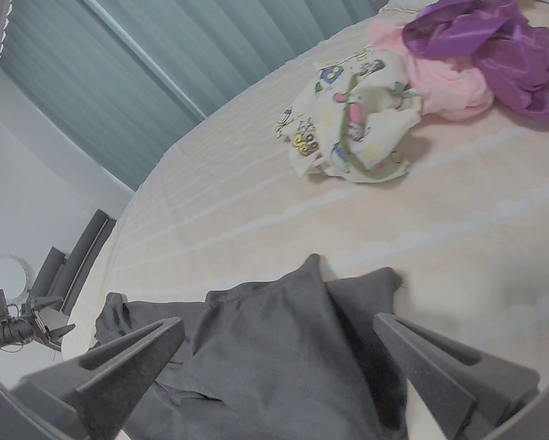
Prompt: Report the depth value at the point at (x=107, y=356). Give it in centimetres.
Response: 4.8 centimetres.

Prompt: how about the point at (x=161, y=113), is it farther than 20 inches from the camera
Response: Yes.

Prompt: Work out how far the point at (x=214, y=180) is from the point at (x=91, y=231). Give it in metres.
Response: 2.337 metres.

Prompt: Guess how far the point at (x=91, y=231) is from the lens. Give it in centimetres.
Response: 182.5 centimetres.

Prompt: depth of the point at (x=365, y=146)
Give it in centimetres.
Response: 16.5 centimetres.

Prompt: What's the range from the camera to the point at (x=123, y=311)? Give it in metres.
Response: 0.349 metres.

